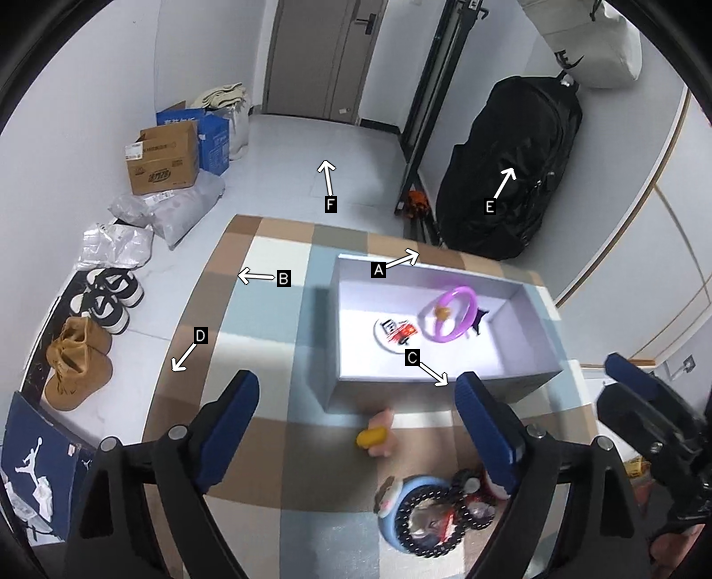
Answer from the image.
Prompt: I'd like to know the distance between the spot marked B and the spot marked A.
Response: 200 mm

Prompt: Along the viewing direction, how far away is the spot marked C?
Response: 149 mm

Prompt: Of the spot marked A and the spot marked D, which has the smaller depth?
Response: the spot marked D

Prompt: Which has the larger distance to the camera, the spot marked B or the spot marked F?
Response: the spot marked F

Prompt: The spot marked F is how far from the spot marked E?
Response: 1227 mm

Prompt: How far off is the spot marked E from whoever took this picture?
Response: 384 mm

